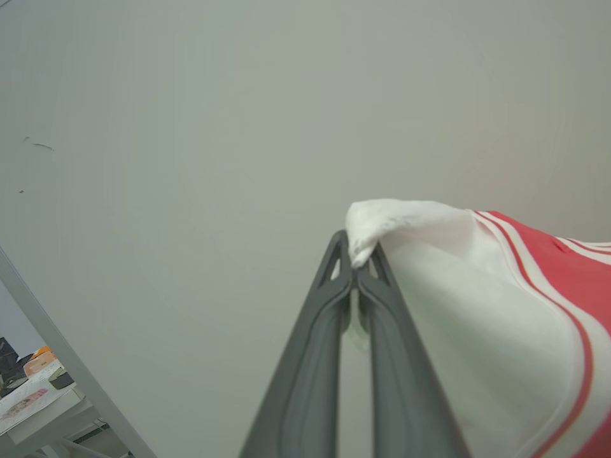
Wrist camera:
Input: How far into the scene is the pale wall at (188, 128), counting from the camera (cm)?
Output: It's roughly 33.5 cm from the lens.
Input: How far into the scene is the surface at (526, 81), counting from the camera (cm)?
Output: It's roughly 28.6 cm from the lens.
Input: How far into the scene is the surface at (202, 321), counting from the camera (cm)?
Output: It's roughly 38.4 cm from the lens.
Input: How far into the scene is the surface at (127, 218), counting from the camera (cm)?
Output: It's roughly 36.2 cm from the lens.
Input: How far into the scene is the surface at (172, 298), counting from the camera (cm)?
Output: It's roughly 38.0 cm from the lens.
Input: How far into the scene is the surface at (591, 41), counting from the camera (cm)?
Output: It's roughly 29.0 cm from the lens.
